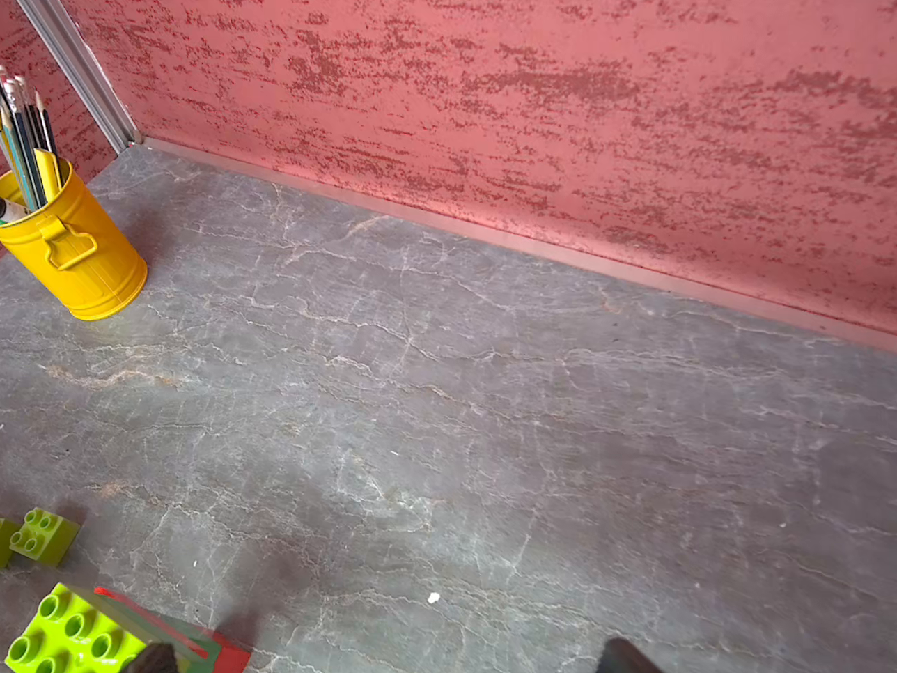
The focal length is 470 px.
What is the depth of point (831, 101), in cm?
25.8
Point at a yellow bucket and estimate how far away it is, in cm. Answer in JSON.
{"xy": [69, 245], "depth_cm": 42.8}
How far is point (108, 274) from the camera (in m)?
0.47
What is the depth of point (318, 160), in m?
0.53
